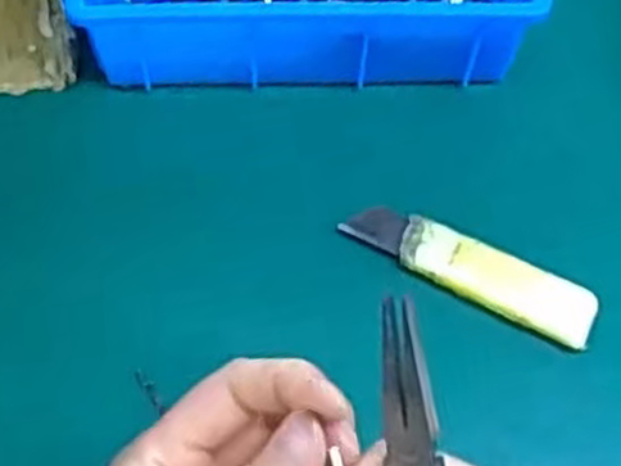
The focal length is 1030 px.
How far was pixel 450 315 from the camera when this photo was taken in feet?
1.367

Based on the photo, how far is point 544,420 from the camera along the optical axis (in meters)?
0.404

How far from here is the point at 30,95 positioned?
0.460 metres

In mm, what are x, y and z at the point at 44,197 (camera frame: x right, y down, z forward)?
(-116, -16, 451)

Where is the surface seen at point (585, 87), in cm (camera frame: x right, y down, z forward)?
(12.7, -6.7, 47.4)

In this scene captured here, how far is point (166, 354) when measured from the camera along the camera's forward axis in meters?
0.450

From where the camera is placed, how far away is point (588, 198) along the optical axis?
0.456 metres

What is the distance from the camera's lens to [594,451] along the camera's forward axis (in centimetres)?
40.1

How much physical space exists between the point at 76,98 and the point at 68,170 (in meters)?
0.033

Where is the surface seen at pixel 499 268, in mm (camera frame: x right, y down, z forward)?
(77, 14, 424)

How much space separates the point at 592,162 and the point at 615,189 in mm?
17

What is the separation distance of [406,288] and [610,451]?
0.099 meters

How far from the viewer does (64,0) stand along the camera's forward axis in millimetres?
407

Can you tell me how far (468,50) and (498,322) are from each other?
4.59 inches

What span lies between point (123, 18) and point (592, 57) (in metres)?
0.217

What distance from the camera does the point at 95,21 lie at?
16.29 inches

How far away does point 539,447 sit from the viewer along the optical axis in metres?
0.399

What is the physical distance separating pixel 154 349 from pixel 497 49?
0.645 ft
